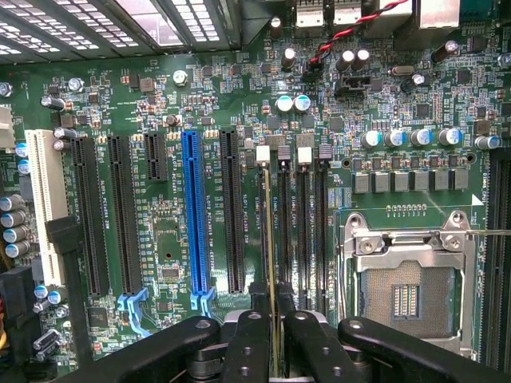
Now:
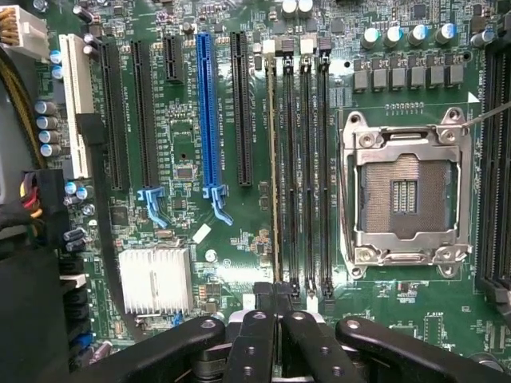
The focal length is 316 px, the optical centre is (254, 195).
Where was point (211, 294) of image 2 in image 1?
out of view
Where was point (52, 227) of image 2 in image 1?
[20, 338]
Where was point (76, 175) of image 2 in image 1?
[47, 282]
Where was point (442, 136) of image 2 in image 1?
[446, 242]
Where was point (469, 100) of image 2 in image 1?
[473, 203]
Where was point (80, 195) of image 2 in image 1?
[52, 299]
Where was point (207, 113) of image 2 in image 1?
[195, 215]
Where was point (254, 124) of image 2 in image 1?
[246, 223]
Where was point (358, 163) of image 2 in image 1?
[358, 269]
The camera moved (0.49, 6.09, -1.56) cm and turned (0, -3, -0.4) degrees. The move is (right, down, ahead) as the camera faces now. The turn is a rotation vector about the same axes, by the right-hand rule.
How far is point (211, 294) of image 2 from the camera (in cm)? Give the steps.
In image 1: out of view, so can't triangulate
Depth by eye ≈ 21.2 cm
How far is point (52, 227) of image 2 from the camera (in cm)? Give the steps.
In image 1: (20, 338)
Lens distortion: small
With the camera's turn undone = (20, 338) rotated by (0, 3, 0.4) degrees = (44, 331)
Disparity in y = 331 - 227 = 104 px
Pixels from centre = 331 - 195 = 136 px
Depth = (focal length * move down - pixels from centre * move ahead) / disparity = (316 * 6.09 - 136 * (-1.56)) / 104 = (1924.44 - (-212.16)) / 104 = 2136.6 / 104 = 20.5 cm
